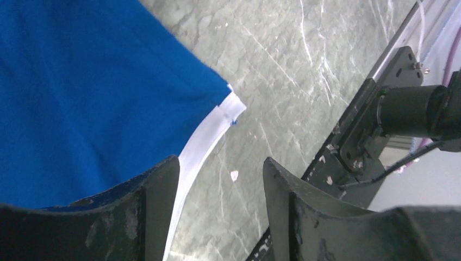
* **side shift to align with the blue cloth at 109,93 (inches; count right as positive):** -3.1
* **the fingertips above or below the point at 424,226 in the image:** above
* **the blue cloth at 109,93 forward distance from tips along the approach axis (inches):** 1.7
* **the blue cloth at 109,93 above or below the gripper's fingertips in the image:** above
